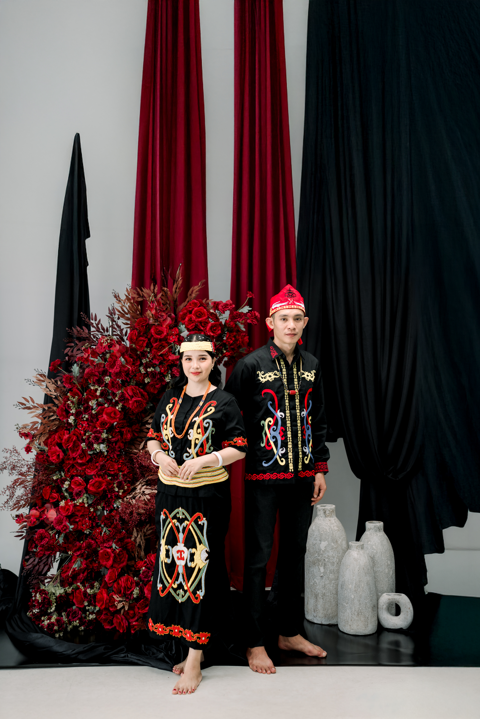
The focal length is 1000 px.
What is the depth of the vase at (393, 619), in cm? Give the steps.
Opposite edges: (395, 592), (395, 629)
Real size ~ 19.0 cm
Size in the image = 629 - 592 = 37 px
Distance from the camera = focal length * real size / size in the image = 1000 * 19.0 / 37 = 513.5 cm
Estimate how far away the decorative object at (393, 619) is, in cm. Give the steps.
Opposite edges: (394, 592), (394, 629)
Real size ~ 19.0 cm
Size in the image = 629 - 592 = 37 px
Distance from the camera = focal length * real size / size in the image = 1000 * 19.0 / 37 = 513.5 cm
